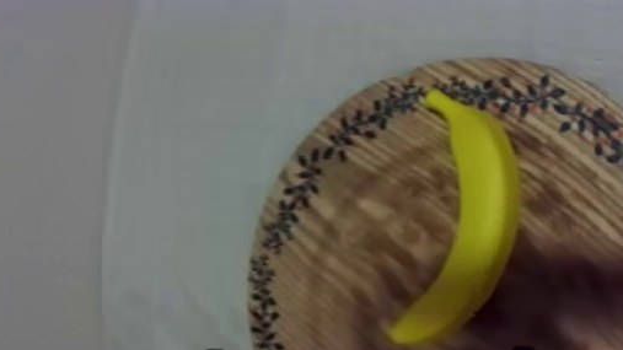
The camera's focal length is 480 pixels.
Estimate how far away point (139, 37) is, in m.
0.41
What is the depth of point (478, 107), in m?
0.29
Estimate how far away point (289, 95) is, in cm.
36.9
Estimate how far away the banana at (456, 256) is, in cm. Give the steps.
Real size ≈ 14.9 cm
Endpoints: (444, 337), (480, 110)
Size in the image = √((480 − 444)² + (337 − 110)²) = 230 px
Depth = focal length × real size / size in the image = 480 × 14.9 / 230 = 31.1 cm
